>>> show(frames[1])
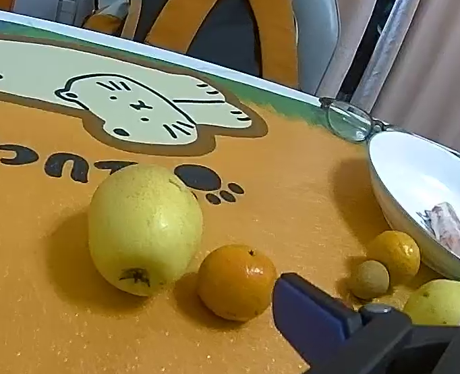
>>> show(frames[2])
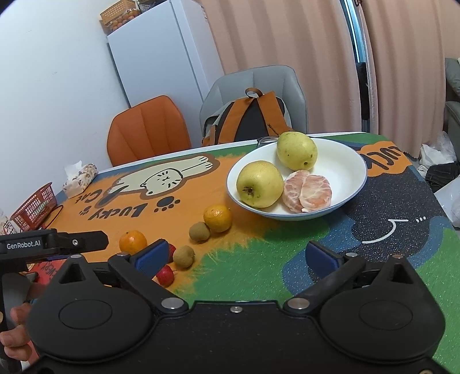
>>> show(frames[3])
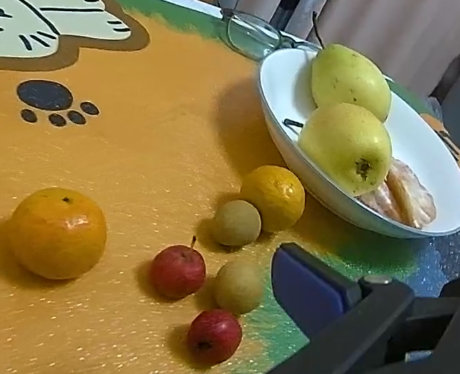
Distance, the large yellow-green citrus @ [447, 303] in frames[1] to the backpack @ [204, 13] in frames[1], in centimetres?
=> approx. 63.2 cm
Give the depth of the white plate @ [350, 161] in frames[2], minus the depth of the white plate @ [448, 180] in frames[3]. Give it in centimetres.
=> -12.9 cm
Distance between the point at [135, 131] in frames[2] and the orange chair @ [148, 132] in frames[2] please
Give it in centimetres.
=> approx. 7.9 cm
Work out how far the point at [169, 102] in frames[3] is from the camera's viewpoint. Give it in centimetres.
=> approx. 37.0 cm
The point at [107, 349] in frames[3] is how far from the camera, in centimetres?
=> approx. 21.8 cm
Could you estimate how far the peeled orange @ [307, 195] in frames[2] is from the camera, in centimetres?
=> approx. 24.5 cm
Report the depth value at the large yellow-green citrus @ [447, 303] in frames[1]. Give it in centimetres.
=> approx. 27.2 cm
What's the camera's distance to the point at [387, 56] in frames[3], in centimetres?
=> approx. 193.3 cm
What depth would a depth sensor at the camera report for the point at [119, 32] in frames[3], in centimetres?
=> approx. 40.9 cm
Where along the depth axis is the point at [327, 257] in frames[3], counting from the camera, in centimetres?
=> approx. 33.2 cm
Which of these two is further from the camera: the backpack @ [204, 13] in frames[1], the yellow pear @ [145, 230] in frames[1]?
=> the backpack
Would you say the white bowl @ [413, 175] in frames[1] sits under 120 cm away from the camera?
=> yep
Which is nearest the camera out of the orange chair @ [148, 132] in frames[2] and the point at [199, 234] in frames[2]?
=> the point at [199, 234] in frames[2]
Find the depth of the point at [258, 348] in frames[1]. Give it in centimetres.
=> approx. 26.7 cm
